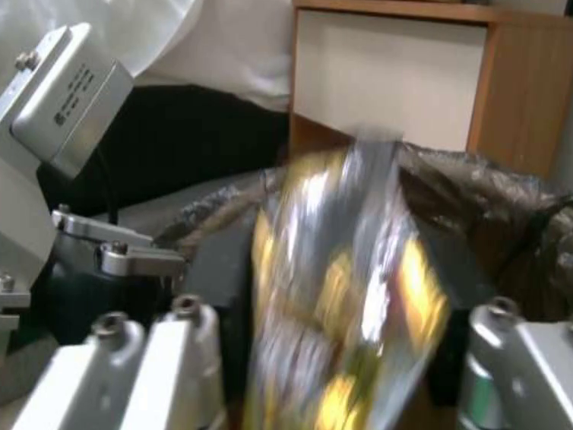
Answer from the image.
> Can you measure pixel (282, 12) to pixel (564, 245), in inches? Just the number.
25.2
> What is the distance between the camera and pixel (115, 21), in inches? Just the number.
18.3
> Tell me the distance from the viewpoint to pixel (286, 11). Answer in inches. Just the number.
26.7
